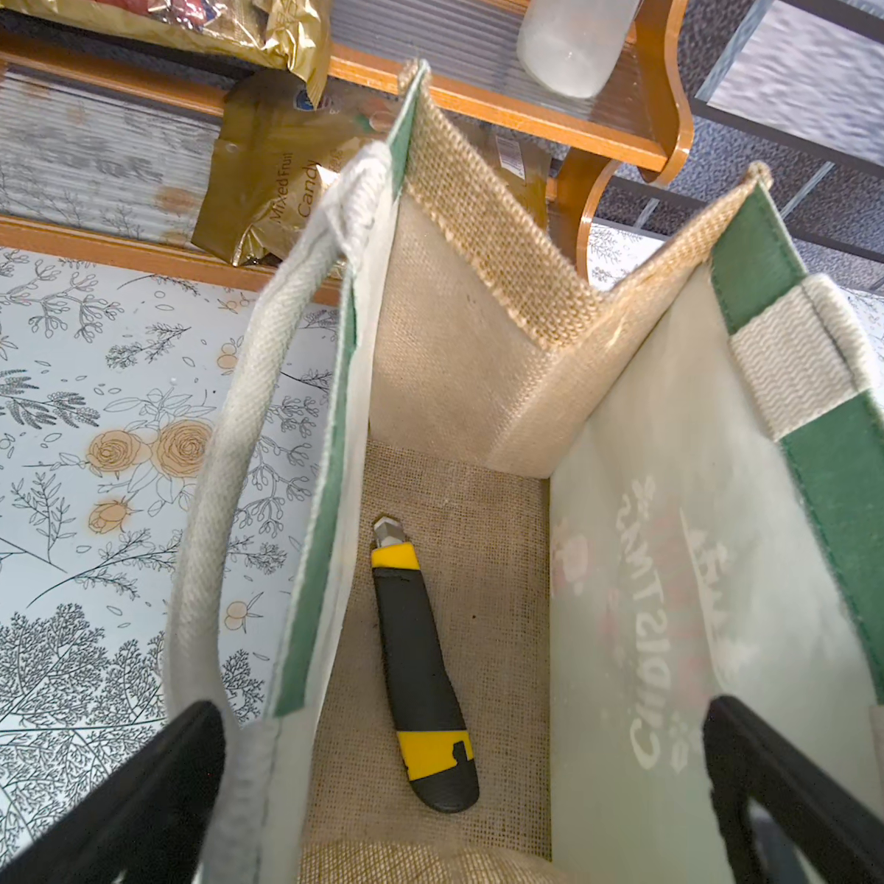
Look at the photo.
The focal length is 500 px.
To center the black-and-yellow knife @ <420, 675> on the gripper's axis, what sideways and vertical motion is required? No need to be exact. Go 2 centimetres to the left and 15 centimetres down.
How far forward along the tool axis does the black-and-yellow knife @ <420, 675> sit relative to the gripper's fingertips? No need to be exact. 13 centimetres.
